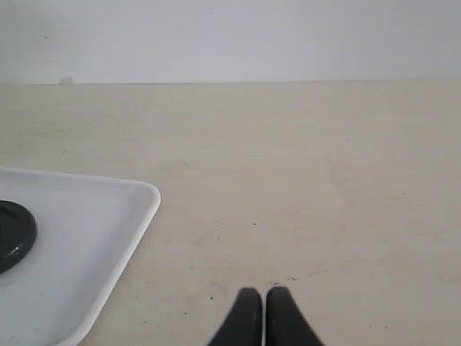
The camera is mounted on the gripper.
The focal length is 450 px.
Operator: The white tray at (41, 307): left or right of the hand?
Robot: left
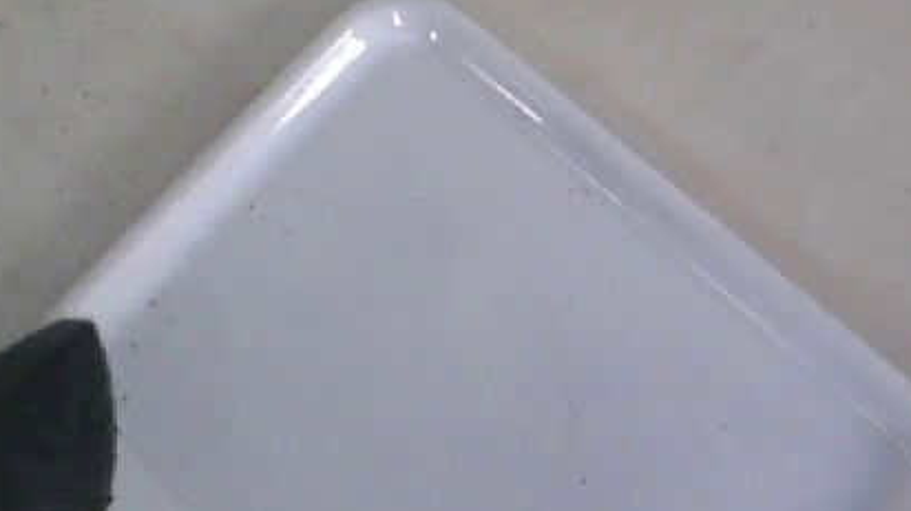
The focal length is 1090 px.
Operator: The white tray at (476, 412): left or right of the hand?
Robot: left
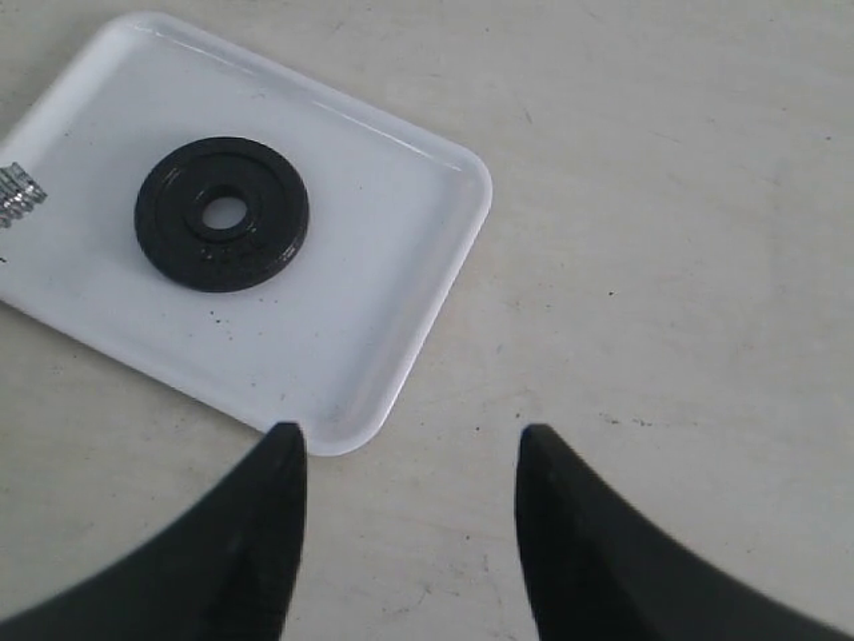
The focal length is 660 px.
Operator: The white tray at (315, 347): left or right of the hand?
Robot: left
